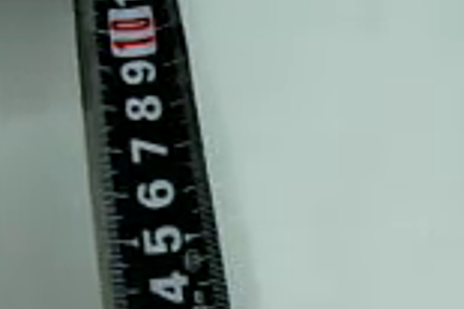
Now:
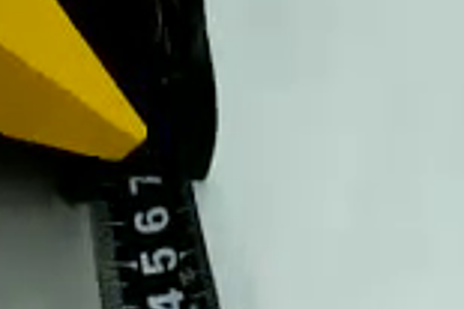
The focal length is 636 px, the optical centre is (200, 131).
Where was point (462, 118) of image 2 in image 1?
out of view
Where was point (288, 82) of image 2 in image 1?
out of view
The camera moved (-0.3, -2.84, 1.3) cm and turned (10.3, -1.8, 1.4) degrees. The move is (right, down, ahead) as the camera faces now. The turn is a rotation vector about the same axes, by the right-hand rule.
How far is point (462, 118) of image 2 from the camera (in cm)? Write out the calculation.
Same point in image 1: out of view, so can't triangulate
Depth by eye ≈ 16.1 cm
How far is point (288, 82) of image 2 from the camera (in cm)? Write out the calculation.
Same point in image 1: out of view, so can't triangulate
Depth by eye ≈ 17.2 cm
